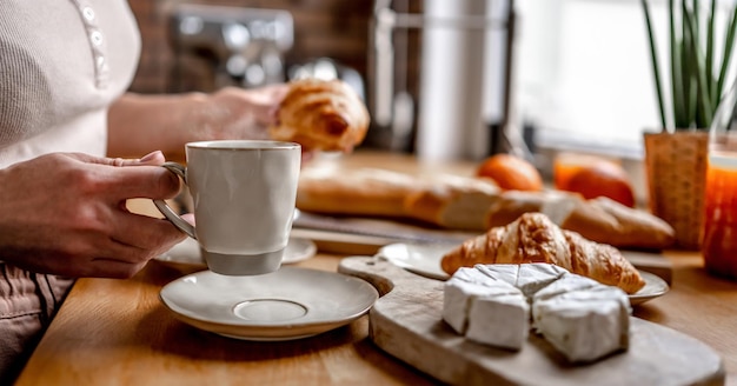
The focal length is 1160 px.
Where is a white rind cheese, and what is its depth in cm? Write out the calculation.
Pixel: (537, 300)
Opposite edges: (445, 295), (626, 324)
Size in pixels = √((626 − 445)² + (324 − 295)²) = 183 px
Real size ≈ 11.2 cm
Depth = focal length × real size ÷ size in pixels = 1160 × 11.2 ÷ 183 = 71.0 cm
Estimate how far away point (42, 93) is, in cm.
83.4
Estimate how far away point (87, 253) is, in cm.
76.7
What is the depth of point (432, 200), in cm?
118.6
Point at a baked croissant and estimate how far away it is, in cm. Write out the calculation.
Pixel: (546, 250)
Opposite edges: (445, 254), (636, 268)
Size in pixels = √((636 − 445)² + (268 − 254)²) = 192 px
Real size ≈ 14.0 cm
Depth = focal length × real size ÷ size in pixels = 1160 × 14.0 ÷ 192 = 84.6 cm
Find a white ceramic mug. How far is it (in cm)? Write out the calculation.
Pixel: (239, 201)
Opposite edges: (239, 140), (240, 274)
Size in pixels = √((240 − 239)² + (274 − 140)²) = 134 px
Real size ≈ 8.7 cm
Depth = focal length × real size ÷ size in pixels = 1160 × 8.7 ÷ 134 = 75.3 cm
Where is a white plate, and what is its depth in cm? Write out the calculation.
Pixel: (436, 252)
Opposite edges: (377, 254), (666, 290)
Size in pixels = √((666 − 377)² + (290 − 254)²) = 291 px
Real size ≈ 24.2 cm
Depth = focal length × real size ÷ size in pixels = 1160 × 24.2 ÷ 291 = 96.5 cm
